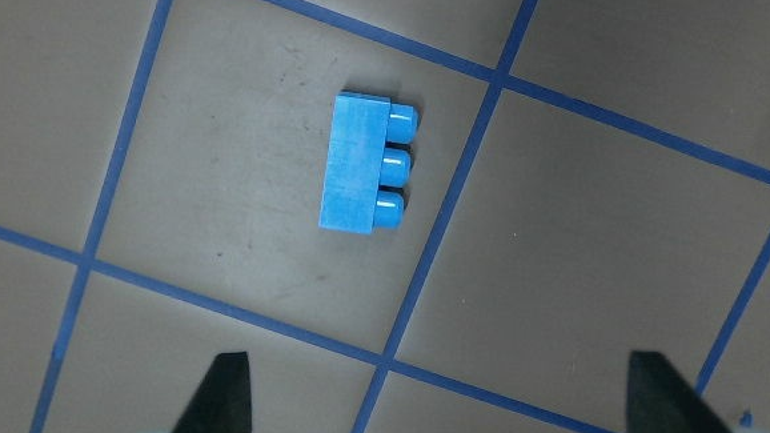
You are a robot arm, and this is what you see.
Query: Let's figure out how wide the blue block at (x=363, y=164) is.
Result: 6 cm
Query: Give an estimate of the overall length of the blue block at (x=363, y=164).
Result: 10 cm
Query: What's the camera depth reading for the blue block at (x=363, y=164)?
Result: 43 cm
